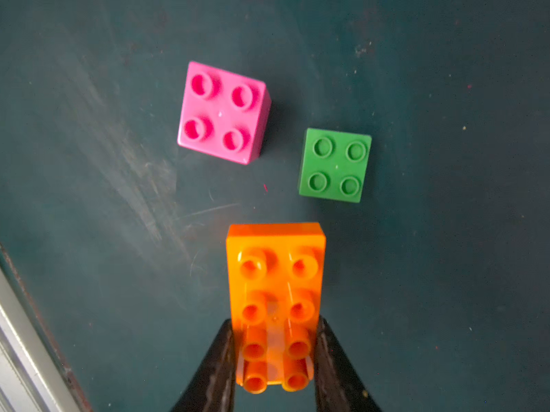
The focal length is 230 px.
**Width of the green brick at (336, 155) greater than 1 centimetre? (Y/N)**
Y

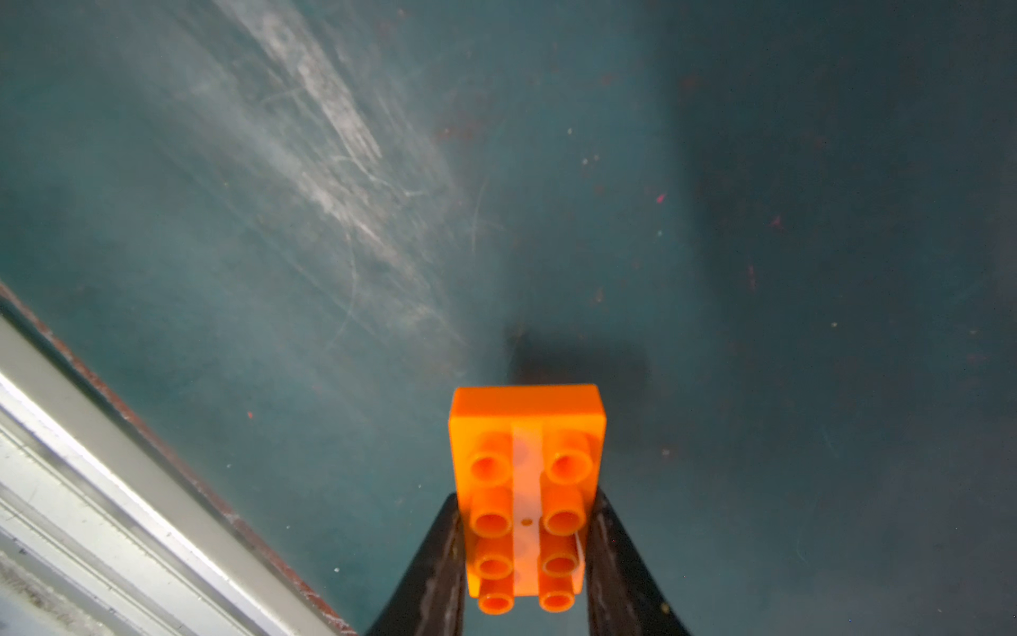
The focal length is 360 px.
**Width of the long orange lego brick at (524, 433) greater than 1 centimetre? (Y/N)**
Y

